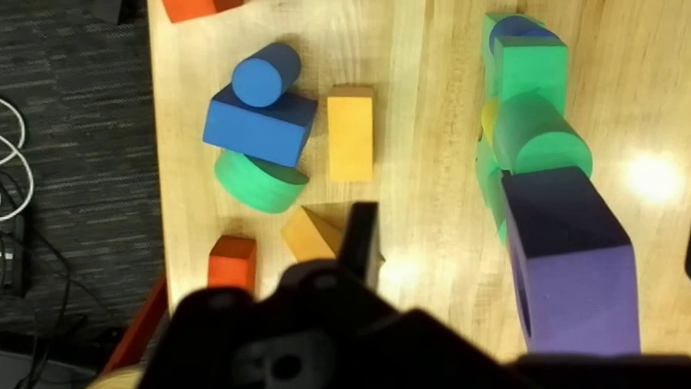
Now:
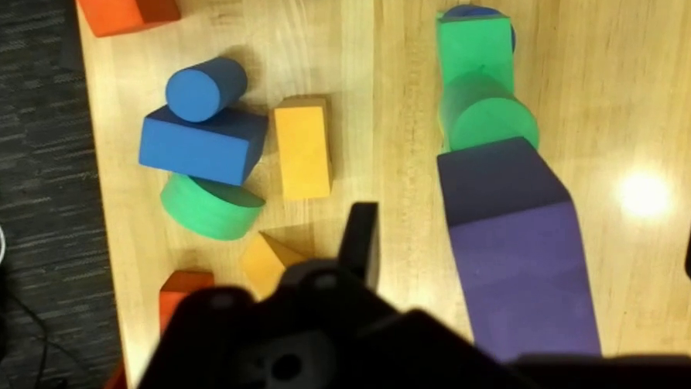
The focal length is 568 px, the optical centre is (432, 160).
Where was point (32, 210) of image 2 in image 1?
[60, 154]
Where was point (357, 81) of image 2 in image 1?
[403, 73]
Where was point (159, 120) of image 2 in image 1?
[224, 103]
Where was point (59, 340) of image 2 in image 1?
[81, 279]
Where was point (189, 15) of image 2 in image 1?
[251, 1]
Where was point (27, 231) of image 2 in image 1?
[54, 173]
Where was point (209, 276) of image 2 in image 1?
[252, 243]
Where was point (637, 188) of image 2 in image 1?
[658, 192]
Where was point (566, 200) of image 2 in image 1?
[627, 242]
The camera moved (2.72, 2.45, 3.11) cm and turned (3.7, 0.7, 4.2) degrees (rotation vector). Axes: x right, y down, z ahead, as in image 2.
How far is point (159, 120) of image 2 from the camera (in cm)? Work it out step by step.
Match in image 1: (224, 103)
Lens distortion: small
With the camera's turn undone = (224, 103) rotated by (-3.7, -0.7, -4.2) degrees = (215, 155)
Disparity in x = 215 - 159 = 56 px
Pixels from centre = 215 - 432 = -217 px
Depth = (focal length * move right - pixels from centre * move ahead) / disparity = (568 * 2.72 - (-217) * 3.11) / 56 = (1544.96 - (-674.87)) / 56 = 2219.83 / 56 = 39.6 cm
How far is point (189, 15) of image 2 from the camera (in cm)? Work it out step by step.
Match in image 1: (251, 1)
Lens distortion: small
With the camera's turn undone = (251, 1) rotated by (-3.7, -0.7, -4.2) degrees = (236, 53)
Disparity in x = 236 - 189 = 47 px
Pixels from centre = 236 - 432 = -196 px
Depth = (focal length * move right - pixels from centre * move ahead) / disparity = (568 * 2.72 - (-196) * 3.11) / 47 = (1544.96 - (-609.56)) / 47 = 2154.52 / 47 = 45.8 cm
